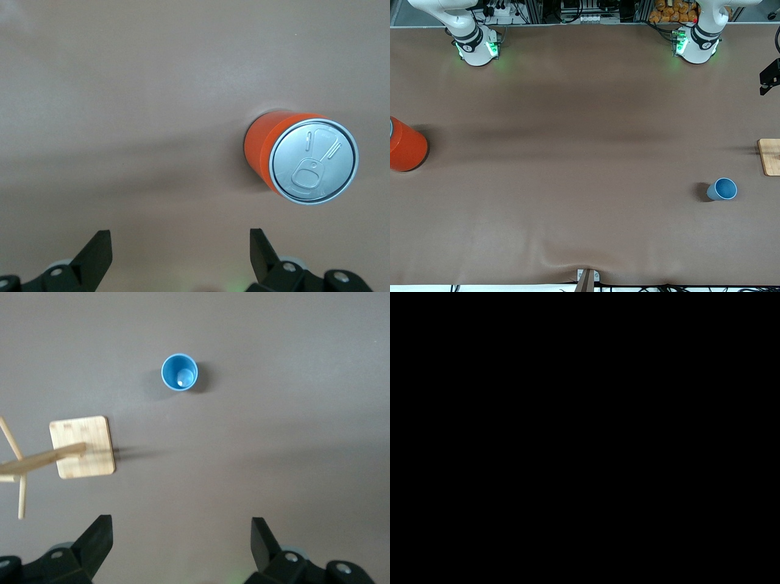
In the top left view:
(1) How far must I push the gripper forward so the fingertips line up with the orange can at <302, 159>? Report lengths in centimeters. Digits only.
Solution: 26.8
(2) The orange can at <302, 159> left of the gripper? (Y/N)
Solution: N
